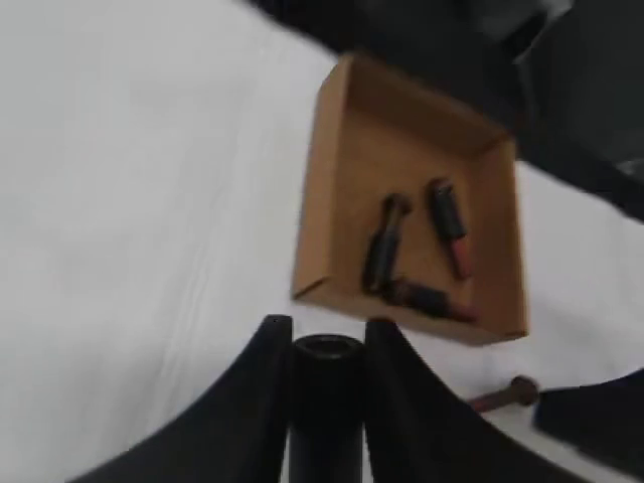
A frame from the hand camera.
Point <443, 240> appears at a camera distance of 14.3 inches.
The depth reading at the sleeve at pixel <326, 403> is 4.1 inches.
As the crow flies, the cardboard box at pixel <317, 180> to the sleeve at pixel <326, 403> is 8.2 inches.
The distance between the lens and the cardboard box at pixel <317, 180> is 11.9 inches.
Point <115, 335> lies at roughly 9.6 inches from the camera.
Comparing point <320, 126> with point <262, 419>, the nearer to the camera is point <262, 419>.
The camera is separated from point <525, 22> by 50.8 inches.
